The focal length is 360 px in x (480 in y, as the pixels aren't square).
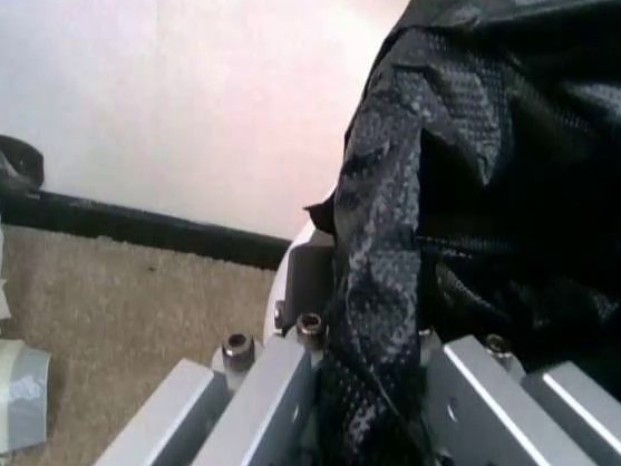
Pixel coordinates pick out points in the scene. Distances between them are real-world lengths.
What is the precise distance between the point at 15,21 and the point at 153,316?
0.287m

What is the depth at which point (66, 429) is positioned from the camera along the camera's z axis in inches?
15.21

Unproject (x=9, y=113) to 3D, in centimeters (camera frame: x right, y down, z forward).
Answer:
(-34.7, -10.4, 41.3)

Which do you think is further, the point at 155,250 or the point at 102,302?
the point at 155,250

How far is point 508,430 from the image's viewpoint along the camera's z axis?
0.063m

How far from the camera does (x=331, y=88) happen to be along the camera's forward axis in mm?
428

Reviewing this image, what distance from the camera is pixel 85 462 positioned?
376 millimetres

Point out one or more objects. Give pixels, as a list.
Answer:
- bag (491, 170)

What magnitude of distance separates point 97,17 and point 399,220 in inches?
15.70

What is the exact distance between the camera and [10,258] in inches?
18.05

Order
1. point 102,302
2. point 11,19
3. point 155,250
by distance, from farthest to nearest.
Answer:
1. point 155,250
2. point 102,302
3. point 11,19

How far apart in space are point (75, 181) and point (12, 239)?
101 mm

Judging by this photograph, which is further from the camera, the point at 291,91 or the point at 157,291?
the point at 157,291

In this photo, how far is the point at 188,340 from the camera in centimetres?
48.6

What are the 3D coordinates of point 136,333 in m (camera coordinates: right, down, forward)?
(-0.227, 0.099, 0.467)

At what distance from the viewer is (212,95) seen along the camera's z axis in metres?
0.421

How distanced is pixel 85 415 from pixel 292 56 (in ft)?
1.245

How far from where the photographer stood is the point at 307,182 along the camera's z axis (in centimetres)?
50.3
